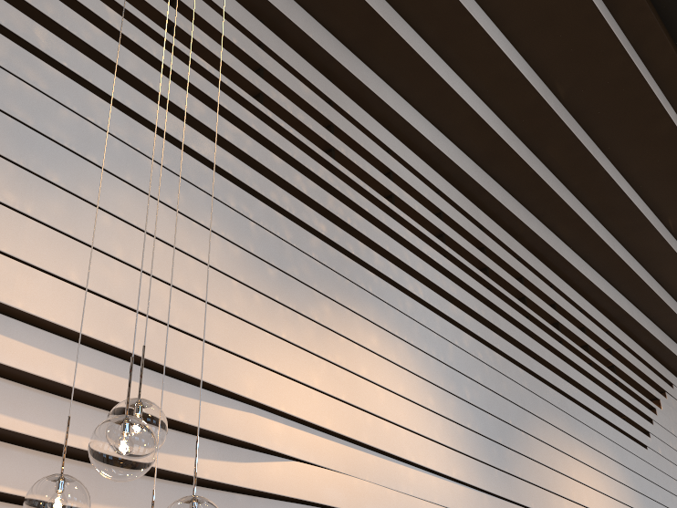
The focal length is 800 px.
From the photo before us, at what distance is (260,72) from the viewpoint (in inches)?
178

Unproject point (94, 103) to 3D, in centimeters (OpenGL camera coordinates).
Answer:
(-97, 59, -331)

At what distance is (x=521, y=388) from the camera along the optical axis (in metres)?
5.59

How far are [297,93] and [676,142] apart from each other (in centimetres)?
344

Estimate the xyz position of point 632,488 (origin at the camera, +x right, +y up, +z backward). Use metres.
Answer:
(2.54, -2.01, -6.71)

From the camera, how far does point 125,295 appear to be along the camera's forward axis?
305 centimetres

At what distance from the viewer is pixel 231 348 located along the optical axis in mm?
3401

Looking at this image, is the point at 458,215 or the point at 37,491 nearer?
the point at 37,491

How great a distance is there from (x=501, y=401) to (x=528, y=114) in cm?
211

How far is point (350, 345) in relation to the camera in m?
4.11

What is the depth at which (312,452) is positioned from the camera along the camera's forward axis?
3.61 metres

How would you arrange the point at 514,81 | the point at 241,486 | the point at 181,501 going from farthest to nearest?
the point at 514,81 > the point at 241,486 > the point at 181,501

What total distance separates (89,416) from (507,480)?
2987 mm

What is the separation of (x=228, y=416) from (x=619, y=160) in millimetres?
4613

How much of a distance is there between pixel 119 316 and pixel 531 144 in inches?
162

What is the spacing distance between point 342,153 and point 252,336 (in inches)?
66.4

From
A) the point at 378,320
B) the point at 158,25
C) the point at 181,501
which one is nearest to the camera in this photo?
the point at 181,501

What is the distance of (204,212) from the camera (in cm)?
359

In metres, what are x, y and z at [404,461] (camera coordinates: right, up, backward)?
(0.35, -1.11, -4.20)

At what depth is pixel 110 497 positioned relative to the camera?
9.59 feet

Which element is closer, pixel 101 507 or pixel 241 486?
pixel 101 507

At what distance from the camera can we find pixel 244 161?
160 inches

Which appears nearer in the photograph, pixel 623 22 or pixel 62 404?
pixel 62 404
